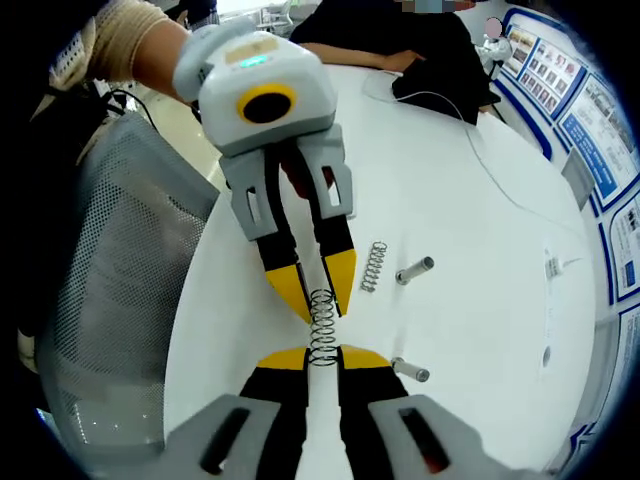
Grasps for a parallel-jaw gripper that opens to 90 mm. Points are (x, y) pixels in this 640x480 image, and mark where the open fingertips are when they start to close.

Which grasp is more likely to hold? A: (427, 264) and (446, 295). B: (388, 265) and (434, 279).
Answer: B

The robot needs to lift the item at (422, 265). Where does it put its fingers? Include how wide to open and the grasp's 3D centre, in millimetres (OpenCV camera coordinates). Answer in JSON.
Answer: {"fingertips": [[401, 256], [424, 287]], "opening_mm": 38, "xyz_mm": [86, 24, 190]}

